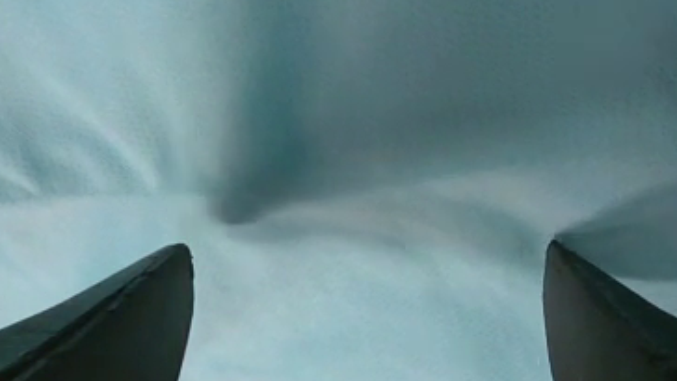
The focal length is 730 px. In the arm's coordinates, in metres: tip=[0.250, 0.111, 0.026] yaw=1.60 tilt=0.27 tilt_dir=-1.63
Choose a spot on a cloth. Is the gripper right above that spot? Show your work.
Cloth: at (358, 13)
Going straight down, the gripper lands at: (378, 225)
Error right in the image ≈ -0.002 m
Error up in the image ≈ 0.052 m
Image right, in the arm's axes = (cos(yaw), sin(yaw)) = (cos(1.60), sin(1.60)) = (-0.029, 1.000)
Image up, in the arm's axes = (-sin(yaw), cos(yaw)) = (-1.000, -0.029)
Move = error right · image right + error up · image up = -0.002 · (-0.029, 1.000) + 0.052 · (-1.000, -0.029) = (-0.052, -0.004) m
Goal = tip + move = (0.250, 0.111) + (-0.052, -0.004) = (0.198, 0.107) m
Length of the move = √((-0.052)² + (-0.004)²) = 0.052 m
Lined up (within 0.02 m)? 0.052 ≥ 0.02, so no
